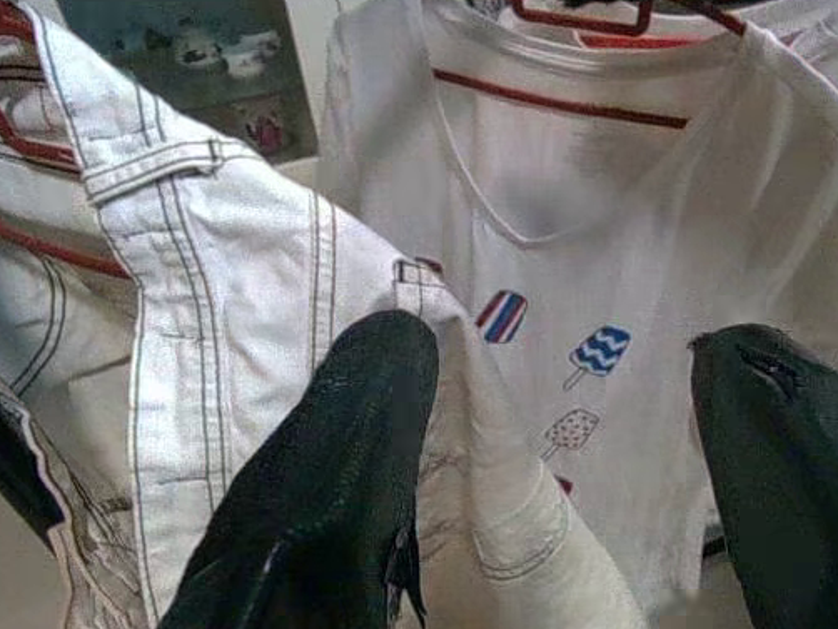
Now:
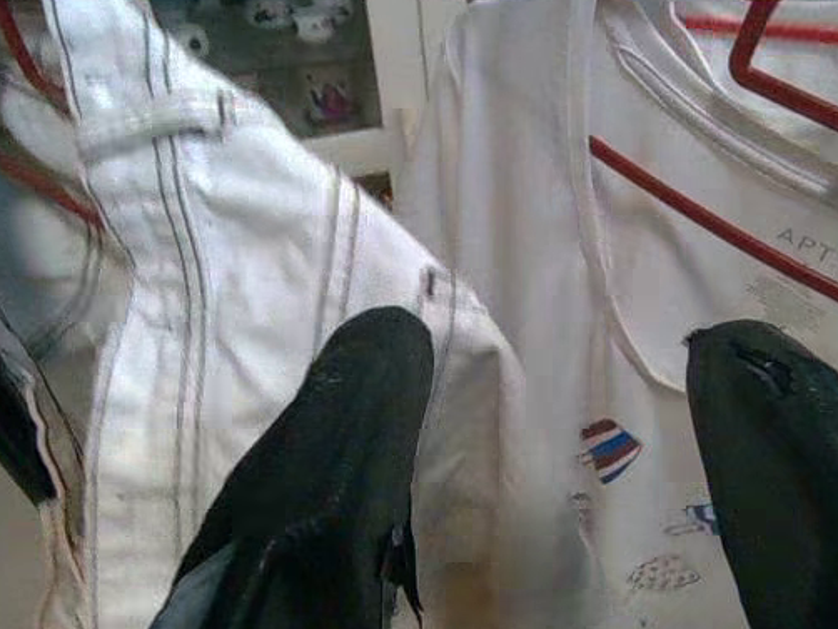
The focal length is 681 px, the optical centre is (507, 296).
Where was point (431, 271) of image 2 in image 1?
[400, 260]
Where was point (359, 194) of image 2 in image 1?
[333, 207]
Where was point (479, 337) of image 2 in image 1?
[444, 307]
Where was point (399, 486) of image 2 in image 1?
on the gripper
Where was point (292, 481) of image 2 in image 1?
on the gripper
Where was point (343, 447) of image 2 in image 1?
on the gripper
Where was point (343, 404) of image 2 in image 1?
on the gripper
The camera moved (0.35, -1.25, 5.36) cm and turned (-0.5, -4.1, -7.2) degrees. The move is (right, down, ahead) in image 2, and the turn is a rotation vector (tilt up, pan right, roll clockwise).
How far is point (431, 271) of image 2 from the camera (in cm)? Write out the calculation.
Match in image 1: (400, 260)
Lens distortion: small
Without the rotation = (400, 260) rotated by (0.5, 4.1, 7.2) degrees = (455, 244)
Disparity in y = 244 - 271 = -27 px
Pixels from centre = 244 - 296 = -52 px
Depth = (focal length * move down - pixels from centre * move ahead) / disparity = (681 * (-1.25) - (-52) * 5.36) / (-27) = (-851.25 - (-278.72)) / (-27) = -572.53 / (-27) = 21.2 cm
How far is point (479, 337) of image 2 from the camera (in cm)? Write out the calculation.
Match in image 1: (444, 307)
Lens distortion: small
Without the rotation = (444, 307) rotated by (0.5, 4.1, 7.2) degrees = (492, 296)
Disparity in y = 296 - 337 = -41 px
Pixels from centre = 296 - 296 = 0 px
Depth = (focal length * move down - pixels from centre * move ahead) / disparity = (681 * (-1.25) - 0 * 5.36) / (-41) = (-851.25 - 0) / (-41) = -851.25 / (-41) = 20.8 cm
